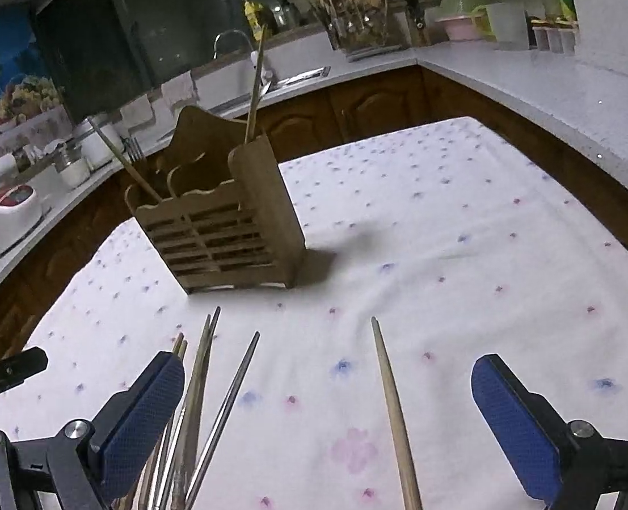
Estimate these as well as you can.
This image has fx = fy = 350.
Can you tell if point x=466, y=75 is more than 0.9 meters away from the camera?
Nope.
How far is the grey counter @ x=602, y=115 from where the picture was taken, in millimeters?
300 millimeters.
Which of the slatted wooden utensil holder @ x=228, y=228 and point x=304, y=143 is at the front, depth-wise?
The slatted wooden utensil holder @ x=228, y=228.
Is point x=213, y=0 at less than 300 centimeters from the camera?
Yep.
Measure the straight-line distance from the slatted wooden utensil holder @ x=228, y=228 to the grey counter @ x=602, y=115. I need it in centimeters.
46.3 centimeters.
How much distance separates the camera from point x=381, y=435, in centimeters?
18.2 centimeters.
